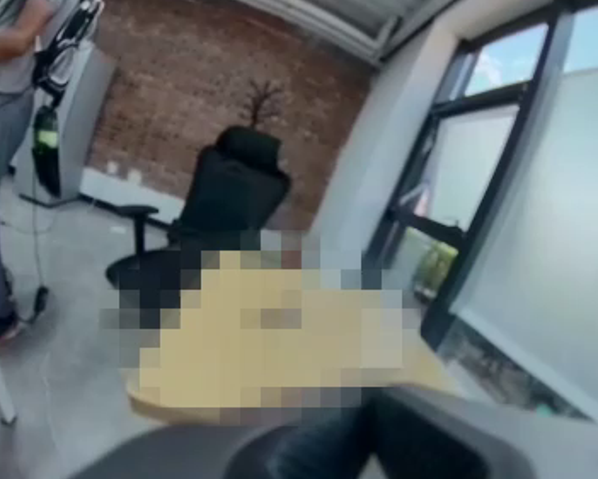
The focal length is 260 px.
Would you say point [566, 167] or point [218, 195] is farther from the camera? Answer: Point [218, 195].
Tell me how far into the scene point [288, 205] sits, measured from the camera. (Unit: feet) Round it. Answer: 10 ft.
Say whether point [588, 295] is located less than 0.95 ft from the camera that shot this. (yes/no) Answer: No.
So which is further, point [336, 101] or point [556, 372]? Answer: Point [336, 101].
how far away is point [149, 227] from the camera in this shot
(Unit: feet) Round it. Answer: 9 ft.
